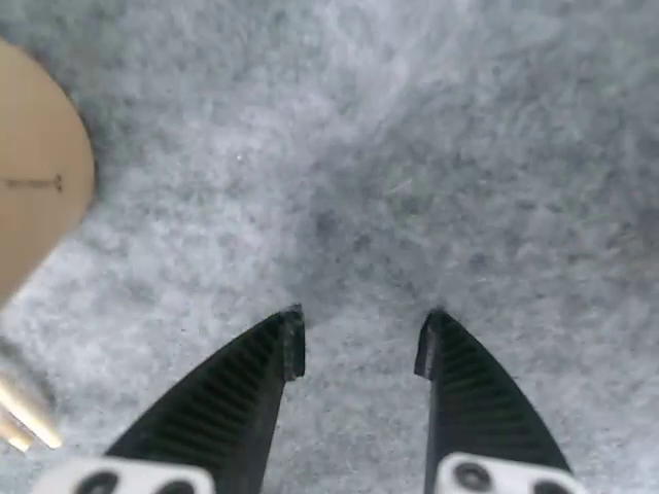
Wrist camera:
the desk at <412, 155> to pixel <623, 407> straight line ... 9.7 cm
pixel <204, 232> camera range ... 11.3 cm
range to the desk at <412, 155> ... 10.3 cm
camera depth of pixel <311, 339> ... 12.6 cm
